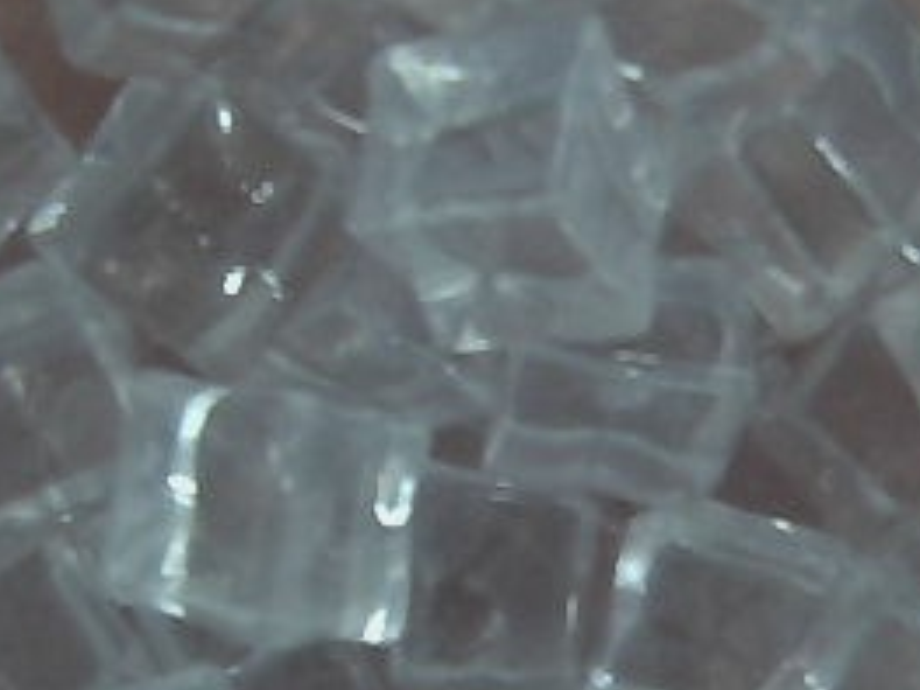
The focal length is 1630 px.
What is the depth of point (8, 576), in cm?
15.2
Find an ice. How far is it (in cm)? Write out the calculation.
Location: (512, 190)
Edge pixels: (356, 192), (670, 171)
Size in pixels = sqrt((670 - 356)**2 + (192 - 171)**2) = 315 px
Real size ~ 3.1 cm
Distance = focal length * real size / size in pixels = 1630 * 3.1 / 315 = 16.0 cm
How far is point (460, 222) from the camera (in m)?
0.156
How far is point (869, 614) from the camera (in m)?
0.169
